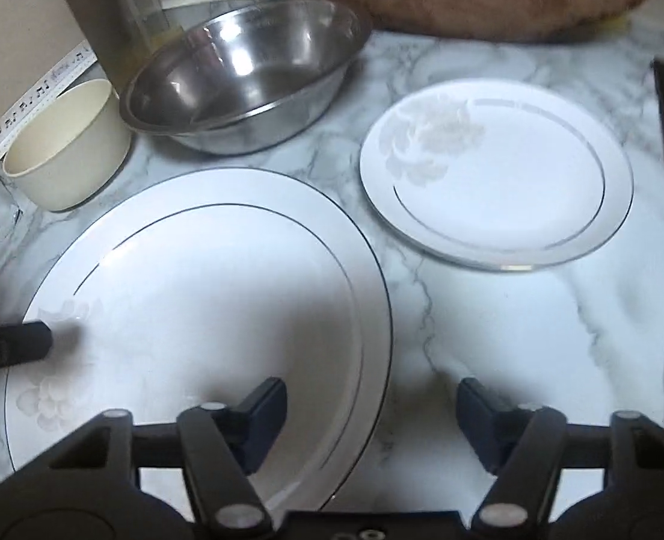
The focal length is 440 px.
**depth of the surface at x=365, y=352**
17.6 centimeters.

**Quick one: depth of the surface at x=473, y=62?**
31.0 centimeters.

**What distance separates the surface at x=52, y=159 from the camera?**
25.9 centimeters.

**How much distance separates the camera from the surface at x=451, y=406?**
17.4 centimeters.

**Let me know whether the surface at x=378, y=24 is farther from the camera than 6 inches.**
Yes.

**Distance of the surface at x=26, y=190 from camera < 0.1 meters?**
No.

